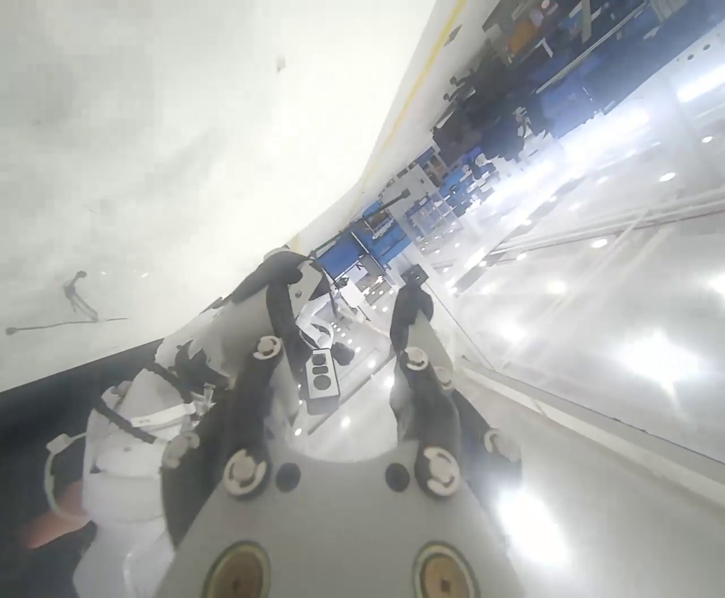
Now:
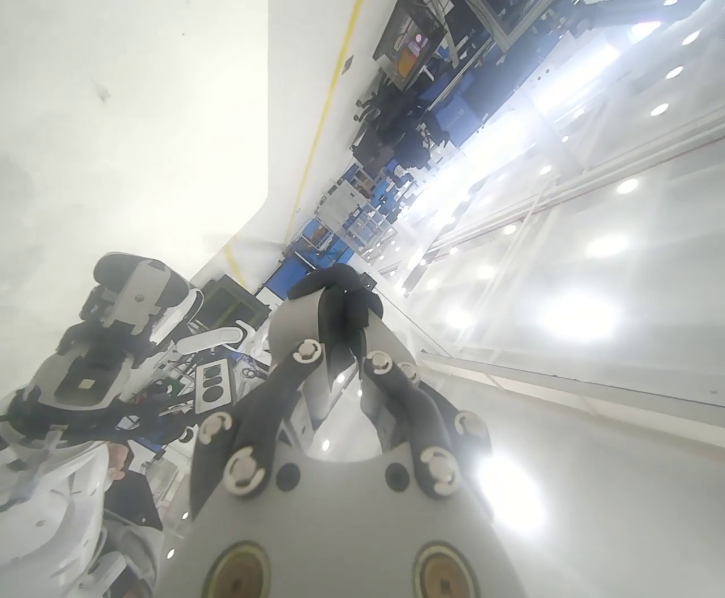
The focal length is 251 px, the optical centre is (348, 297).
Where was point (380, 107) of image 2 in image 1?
[476, 86]
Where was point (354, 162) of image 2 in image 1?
[432, 145]
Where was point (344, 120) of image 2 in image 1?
[433, 98]
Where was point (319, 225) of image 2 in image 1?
[380, 209]
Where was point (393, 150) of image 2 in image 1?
[481, 136]
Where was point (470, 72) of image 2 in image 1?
[602, 48]
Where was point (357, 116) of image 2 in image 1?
[447, 95]
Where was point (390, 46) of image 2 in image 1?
[507, 14]
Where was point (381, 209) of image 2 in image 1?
[449, 200]
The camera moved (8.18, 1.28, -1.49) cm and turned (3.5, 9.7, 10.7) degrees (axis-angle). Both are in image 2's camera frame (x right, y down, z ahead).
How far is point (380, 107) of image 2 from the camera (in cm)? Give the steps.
Same point in image 1: (476, 86)
Lens distortion: small
Corrected for the turn = (476, 86) rotated by (-3.5, -9.7, -10.7) degrees = (387, 107)
Parallax in x = 387 − 380 = 7 px, too small to triangulate
Depth ≈ 311.9 cm
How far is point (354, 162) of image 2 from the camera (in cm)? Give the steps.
Same point in image 1: (432, 145)
Lens distortion: small
Corrected for the turn = (432, 145) rotated by (-3.5, -9.7, -10.7) degrees = (359, 161)
Parallax in x = 359 − 354 = 5 px, too small to triangulate
Depth ≈ 558.9 cm
